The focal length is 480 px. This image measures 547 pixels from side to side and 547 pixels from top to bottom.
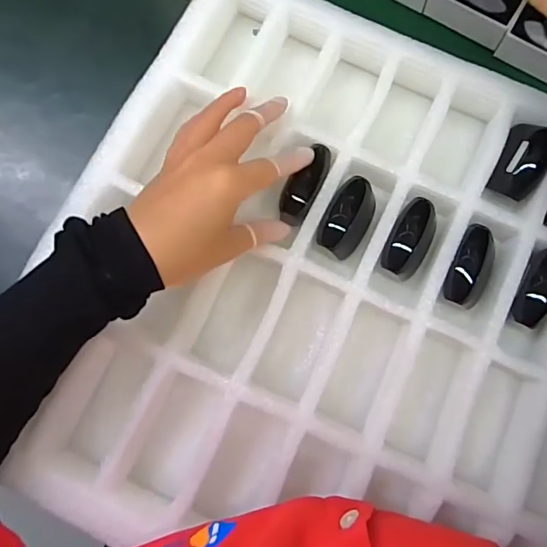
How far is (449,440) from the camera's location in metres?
0.317

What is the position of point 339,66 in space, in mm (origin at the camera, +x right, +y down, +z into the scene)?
(59, -180, 392)

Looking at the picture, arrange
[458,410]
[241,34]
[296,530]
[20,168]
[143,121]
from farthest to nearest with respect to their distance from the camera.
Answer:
[20,168] → [241,34] → [143,121] → [458,410] → [296,530]

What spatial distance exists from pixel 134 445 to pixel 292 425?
11.6 centimetres

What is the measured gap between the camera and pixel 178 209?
0.922ft

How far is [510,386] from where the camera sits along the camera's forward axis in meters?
0.351

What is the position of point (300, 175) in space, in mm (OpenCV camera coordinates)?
(23, -75, 350)

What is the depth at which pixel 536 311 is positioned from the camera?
322mm

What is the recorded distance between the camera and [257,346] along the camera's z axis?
1.093ft

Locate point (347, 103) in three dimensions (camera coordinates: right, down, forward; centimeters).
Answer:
(6.6, -14.7, 39.0)

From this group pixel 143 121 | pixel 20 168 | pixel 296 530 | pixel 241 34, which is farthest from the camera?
pixel 20 168

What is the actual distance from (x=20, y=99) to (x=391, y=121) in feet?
1.091

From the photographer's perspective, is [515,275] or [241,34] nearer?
[515,275]

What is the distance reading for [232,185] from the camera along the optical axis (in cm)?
28.9

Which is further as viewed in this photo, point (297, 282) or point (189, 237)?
point (297, 282)

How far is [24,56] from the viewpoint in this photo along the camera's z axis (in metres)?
0.451

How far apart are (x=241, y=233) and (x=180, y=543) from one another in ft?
0.596

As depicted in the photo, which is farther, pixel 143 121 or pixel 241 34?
pixel 241 34

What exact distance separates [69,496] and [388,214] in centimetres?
27.7

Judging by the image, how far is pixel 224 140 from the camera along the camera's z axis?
12.08 inches

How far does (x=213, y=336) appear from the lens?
0.379 m

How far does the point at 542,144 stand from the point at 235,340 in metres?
0.277

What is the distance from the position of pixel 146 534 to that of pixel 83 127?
335 mm
